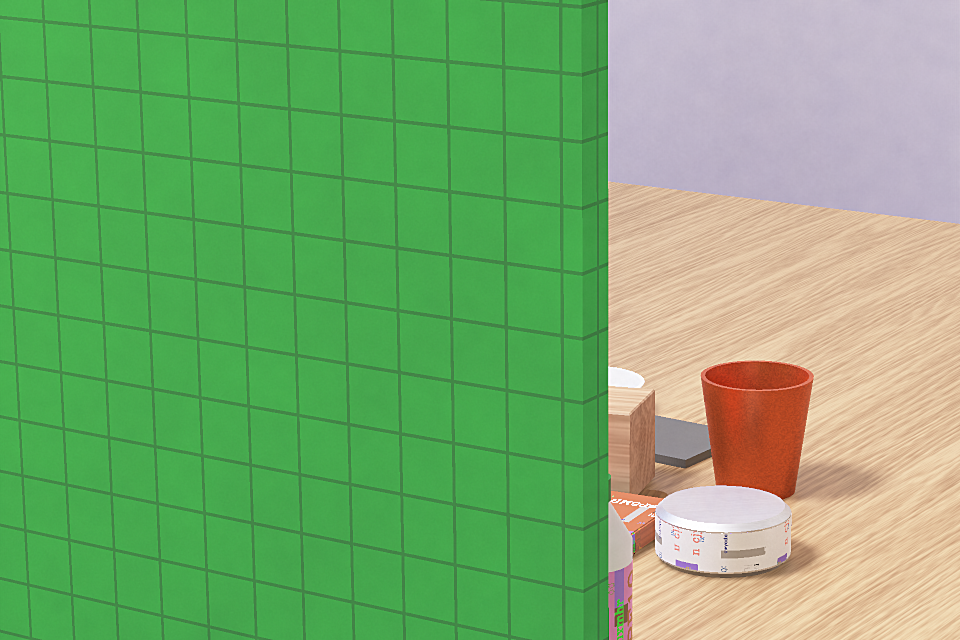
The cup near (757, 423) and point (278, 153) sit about 0.77 m from each other.
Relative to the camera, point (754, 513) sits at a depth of 1.85 m.
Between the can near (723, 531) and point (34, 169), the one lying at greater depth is the can near (723, 531).
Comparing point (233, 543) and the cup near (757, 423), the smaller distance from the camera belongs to point (233, 543).
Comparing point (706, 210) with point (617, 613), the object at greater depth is point (706, 210).
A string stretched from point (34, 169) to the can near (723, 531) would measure 0.64 m.
